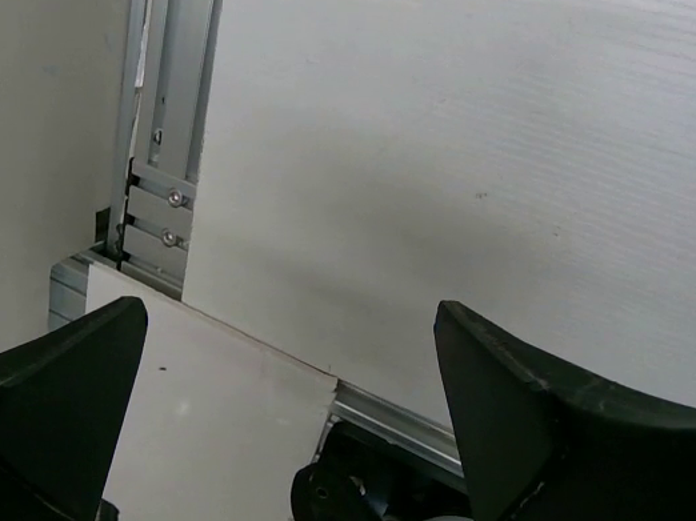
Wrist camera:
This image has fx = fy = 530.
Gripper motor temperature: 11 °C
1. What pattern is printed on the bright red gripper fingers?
The fingers are black and plain, not red.
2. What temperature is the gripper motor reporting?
11 °C
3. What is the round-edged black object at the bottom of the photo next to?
It is next to a silver metal rail and a white panel.
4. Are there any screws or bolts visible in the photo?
Yes, there are.
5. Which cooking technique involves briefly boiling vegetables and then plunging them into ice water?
Blanching
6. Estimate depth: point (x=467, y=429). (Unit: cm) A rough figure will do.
It's 12cm away.
